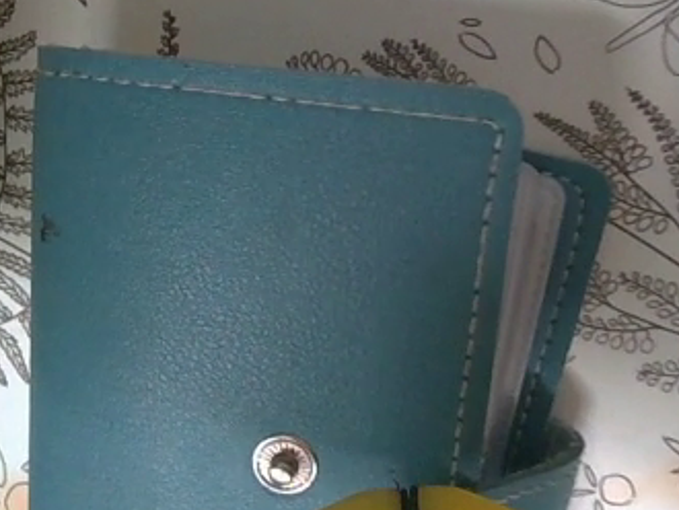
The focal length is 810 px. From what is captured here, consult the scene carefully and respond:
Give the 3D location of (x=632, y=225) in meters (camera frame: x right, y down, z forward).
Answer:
(0.044, -0.005, 0.119)

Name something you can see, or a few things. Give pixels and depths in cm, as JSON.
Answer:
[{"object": "card holder", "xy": [260, 348], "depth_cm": 10.5}]

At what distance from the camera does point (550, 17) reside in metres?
0.11

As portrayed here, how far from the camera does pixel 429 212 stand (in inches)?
3.72

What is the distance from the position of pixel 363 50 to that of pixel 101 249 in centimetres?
4.8

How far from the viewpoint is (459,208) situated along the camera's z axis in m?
0.09

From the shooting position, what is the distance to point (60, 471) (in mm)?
119

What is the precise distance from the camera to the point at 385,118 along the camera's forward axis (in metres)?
0.09

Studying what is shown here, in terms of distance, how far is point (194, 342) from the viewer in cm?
10.7

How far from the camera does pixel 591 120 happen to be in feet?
0.38

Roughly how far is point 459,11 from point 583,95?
2.2 cm

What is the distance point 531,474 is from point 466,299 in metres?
0.04

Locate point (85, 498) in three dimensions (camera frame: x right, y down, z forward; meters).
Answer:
(-0.036, 0.035, 0.119)

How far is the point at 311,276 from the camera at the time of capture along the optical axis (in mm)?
101

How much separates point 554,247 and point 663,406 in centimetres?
3.4

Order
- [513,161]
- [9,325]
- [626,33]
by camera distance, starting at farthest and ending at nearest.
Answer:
1. [9,325]
2. [626,33]
3. [513,161]

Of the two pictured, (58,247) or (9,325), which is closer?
(58,247)
